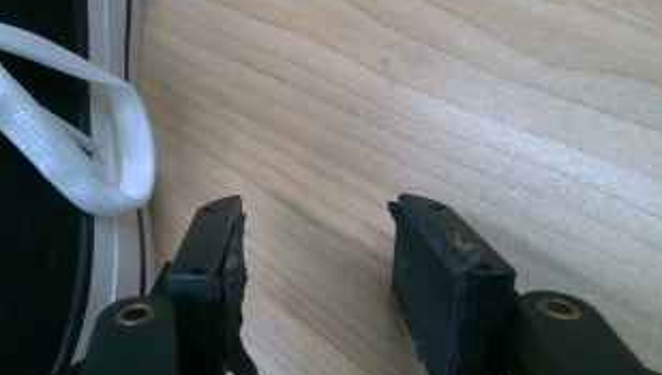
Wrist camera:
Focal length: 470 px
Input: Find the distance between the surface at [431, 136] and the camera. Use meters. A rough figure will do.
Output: 0.13m.
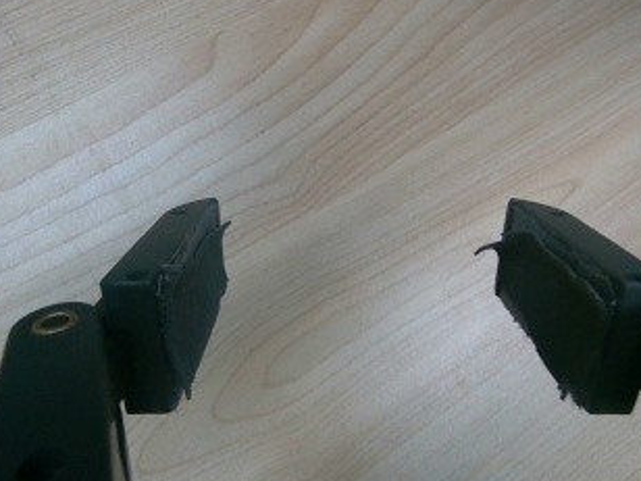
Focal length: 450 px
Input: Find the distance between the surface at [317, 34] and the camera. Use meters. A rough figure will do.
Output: 0.19m.
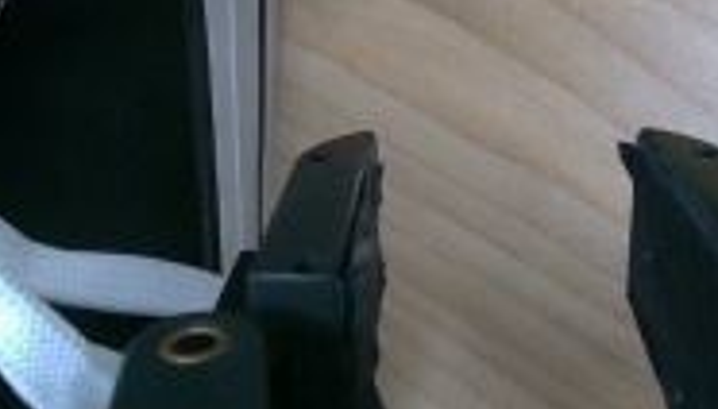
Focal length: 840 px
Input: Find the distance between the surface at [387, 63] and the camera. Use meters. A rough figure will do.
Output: 0.17m.
